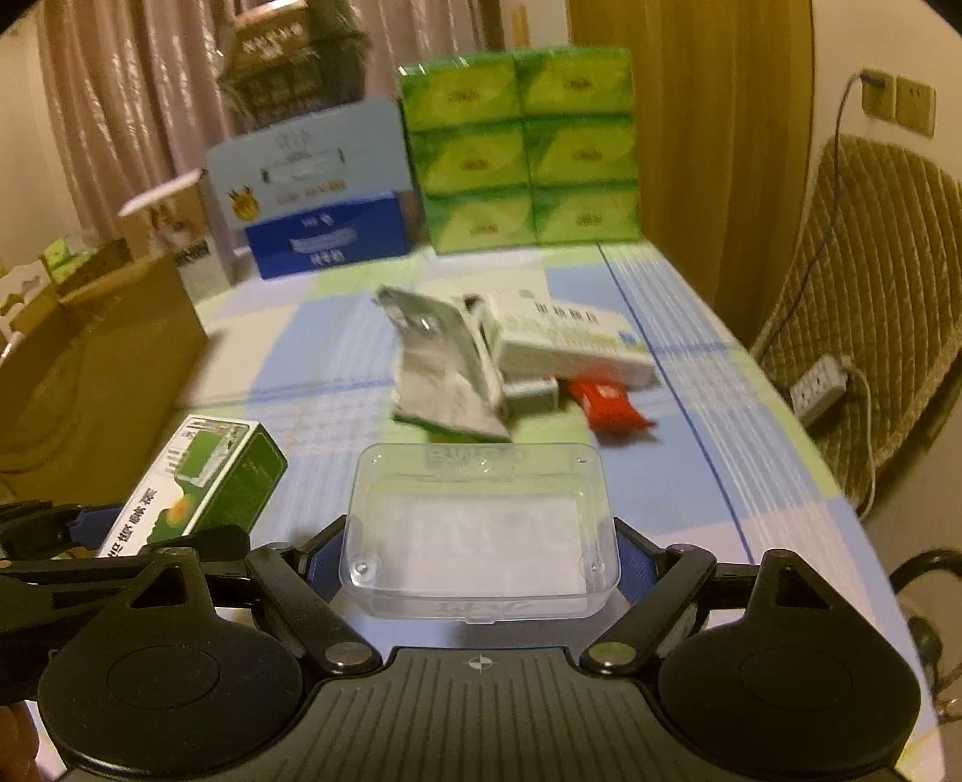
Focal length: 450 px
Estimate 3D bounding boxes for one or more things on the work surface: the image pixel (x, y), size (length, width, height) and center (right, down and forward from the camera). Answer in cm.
1. red packet: [607, 407], [5.4, 4.1, 2.4], [8.7, 1.1, 30.0] cm

